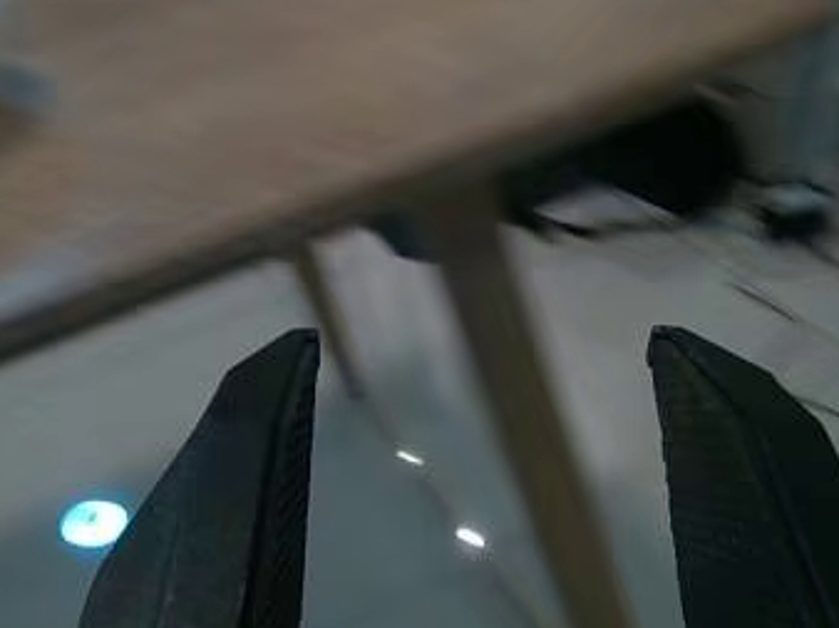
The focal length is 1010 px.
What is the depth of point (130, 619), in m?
0.069
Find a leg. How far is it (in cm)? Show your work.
Location: (537, 492)
Edge pixels: (533, 526), (594, 505)
Size in the image = √((594 - 533)² + (526 - 505)²) = 65 px
True size ≈ 4.0 cm
Distance = focal length · true size / size in the image = 1010 · 4.0 / 65 = 62.2 cm
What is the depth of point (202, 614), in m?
0.069
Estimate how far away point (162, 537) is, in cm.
7.5
